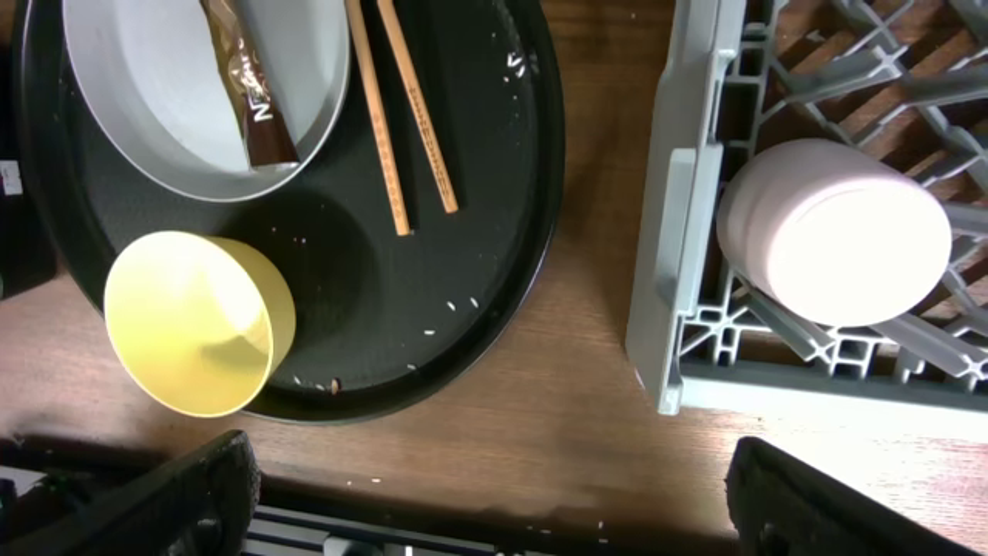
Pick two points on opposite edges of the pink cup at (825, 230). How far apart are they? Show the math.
True size ~ 8.8 cm
Opposite edges: (734, 179), (930, 290)
Size in pixels = sqrt((930 - 734)**2 + (290 - 179)**2) = 225 px
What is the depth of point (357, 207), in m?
0.320
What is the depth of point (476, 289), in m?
0.317
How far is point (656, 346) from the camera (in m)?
0.220
